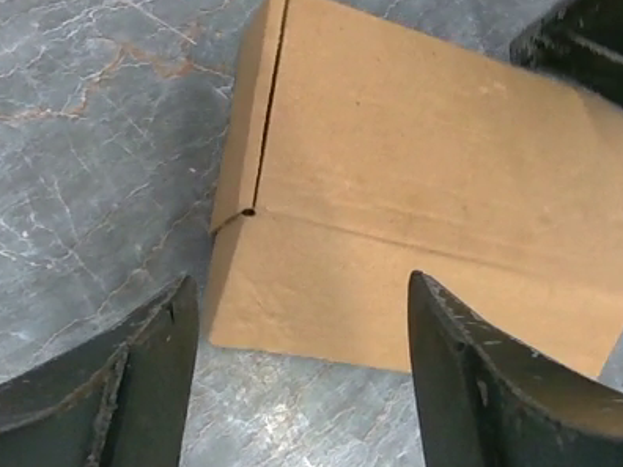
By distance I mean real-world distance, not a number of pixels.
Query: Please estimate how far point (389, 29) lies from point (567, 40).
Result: 0.086 metres
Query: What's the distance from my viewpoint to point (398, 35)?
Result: 0.243 metres
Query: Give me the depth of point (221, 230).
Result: 0.232 metres
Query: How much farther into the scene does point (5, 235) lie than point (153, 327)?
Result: 0.115 metres
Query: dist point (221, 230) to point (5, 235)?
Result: 0.079 metres
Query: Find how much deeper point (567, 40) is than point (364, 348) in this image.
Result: 0.036 metres
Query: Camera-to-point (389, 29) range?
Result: 0.241 metres
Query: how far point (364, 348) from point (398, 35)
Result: 0.123 metres
